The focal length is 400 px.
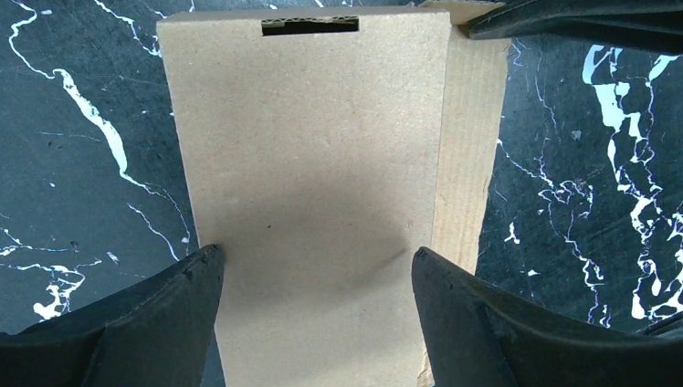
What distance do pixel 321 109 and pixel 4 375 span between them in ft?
0.344

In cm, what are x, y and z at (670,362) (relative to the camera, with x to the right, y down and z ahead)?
(3.6, 1.9, 4.4)

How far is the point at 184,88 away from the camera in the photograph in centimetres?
12.2

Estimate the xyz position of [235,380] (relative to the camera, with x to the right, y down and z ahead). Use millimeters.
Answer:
(-48, 84, 173)

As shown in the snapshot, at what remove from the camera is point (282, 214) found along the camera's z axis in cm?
14.4

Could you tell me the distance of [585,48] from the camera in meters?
0.196

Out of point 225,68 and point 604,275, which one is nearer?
point 225,68

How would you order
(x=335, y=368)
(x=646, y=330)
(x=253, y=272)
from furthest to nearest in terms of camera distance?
(x=646, y=330) → (x=335, y=368) → (x=253, y=272)

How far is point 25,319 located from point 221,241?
0.141 metres

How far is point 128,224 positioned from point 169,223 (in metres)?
0.019

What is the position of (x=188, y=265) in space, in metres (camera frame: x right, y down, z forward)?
(-0.046, 0.021, 0.115)

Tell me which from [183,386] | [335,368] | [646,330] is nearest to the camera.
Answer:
[183,386]

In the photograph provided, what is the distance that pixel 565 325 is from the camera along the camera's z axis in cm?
7.6

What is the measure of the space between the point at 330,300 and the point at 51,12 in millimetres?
158

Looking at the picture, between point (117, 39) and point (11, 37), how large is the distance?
39mm

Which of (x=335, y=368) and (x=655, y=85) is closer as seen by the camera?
(x=335, y=368)

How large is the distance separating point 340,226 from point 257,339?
0.207ft

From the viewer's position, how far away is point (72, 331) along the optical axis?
0.064 metres

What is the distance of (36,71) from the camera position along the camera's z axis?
0.507 feet

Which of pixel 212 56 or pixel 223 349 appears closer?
pixel 212 56

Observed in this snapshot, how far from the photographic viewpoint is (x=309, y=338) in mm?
167

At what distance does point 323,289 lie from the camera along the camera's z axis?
0.519ft

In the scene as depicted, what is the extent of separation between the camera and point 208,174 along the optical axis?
13.4 centimetres
